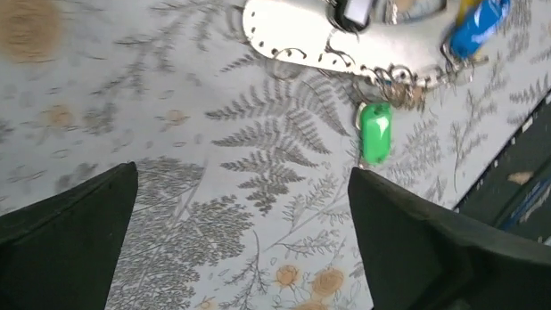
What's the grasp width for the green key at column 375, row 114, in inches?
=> Roughly 0.9 in.
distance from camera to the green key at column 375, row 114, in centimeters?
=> 25.9 cm.
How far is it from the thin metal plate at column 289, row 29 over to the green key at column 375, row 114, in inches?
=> Roughly 3.4 in in a straight line.
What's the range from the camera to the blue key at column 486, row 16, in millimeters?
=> It's about 241 mm away.
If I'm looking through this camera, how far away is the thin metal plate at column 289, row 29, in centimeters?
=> Approximately 22.7 cm.
